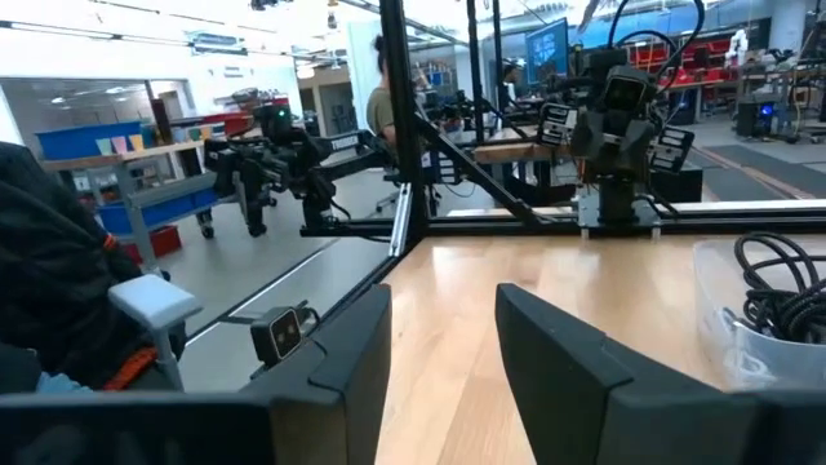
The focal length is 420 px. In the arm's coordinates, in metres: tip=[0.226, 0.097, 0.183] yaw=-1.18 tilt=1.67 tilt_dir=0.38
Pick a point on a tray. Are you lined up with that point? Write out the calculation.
Tray: at (751, 355)
Going straight down, the gripper lands: below the image
Gap right in the image ≈ 0.211 m
Gap up in the image ≈ 0.157 m
Image right, in the arm's axes = (cos(yaw), sin(yaw)) = (cos(-1.18), sin(-1.18)) = (0.381, -0.925)
Image up, in the arm's axes = (-sin(yaw), cos(yaw)) = (0.925, 0.381)
Move = gap right × image right + gap up × image up = 0.211 × (0.381, -0.925) + 0.157 × (0.925, 0.381) = (0.226, -0.135) m
Target = tip + move = (0.226, 0.097) + (0.226, -0.135) = (0.452, -0.038) m
Length of the move = √(0.226² + (-0.135)²) = 0.263 m
Lined up (within 0.02 m)? 0.263 ≥ 0.02, so no
